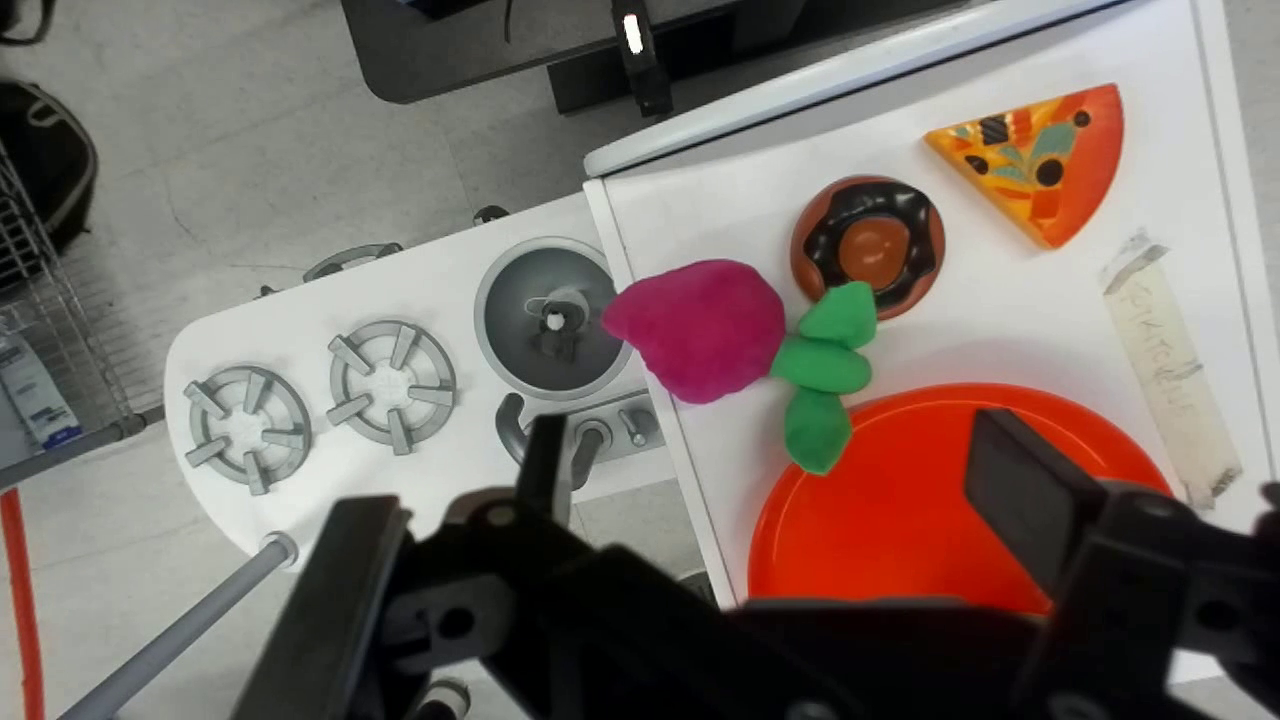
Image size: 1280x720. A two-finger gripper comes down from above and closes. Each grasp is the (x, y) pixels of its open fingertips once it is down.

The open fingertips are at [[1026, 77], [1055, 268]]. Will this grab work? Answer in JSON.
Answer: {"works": true}

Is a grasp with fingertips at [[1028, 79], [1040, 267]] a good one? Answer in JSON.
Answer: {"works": true}

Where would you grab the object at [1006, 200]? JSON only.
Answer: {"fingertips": [[1027, 279], [1040, 60]]}

